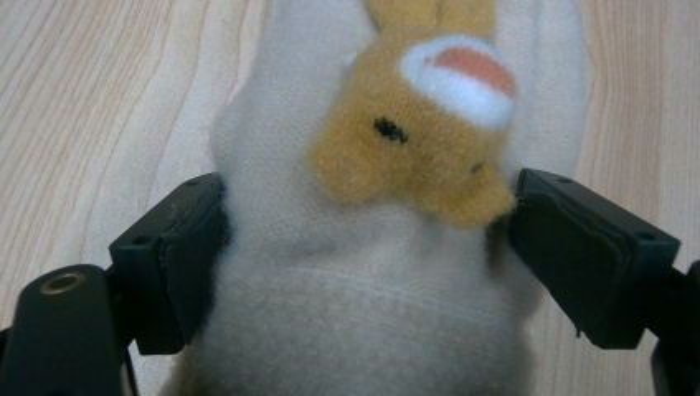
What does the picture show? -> A fuzzy, pale knitted item with a brown animal face on it lies on a light wood-grain surface between two black gripper fingers.
depth of pixel x=246, y=45
[inches] Digits only. -> 4.9
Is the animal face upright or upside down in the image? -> Upside down
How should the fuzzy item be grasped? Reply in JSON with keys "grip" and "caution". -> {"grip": "pinch the soft fabric gently from both sides", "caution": "avoid pulling on the animal decoration"}
What's nearer the camera in this picture, pixel x=198, y=122 or the fuzzy glove located at x=364, y=248? -> fuzzy glove located at x=364, y=248
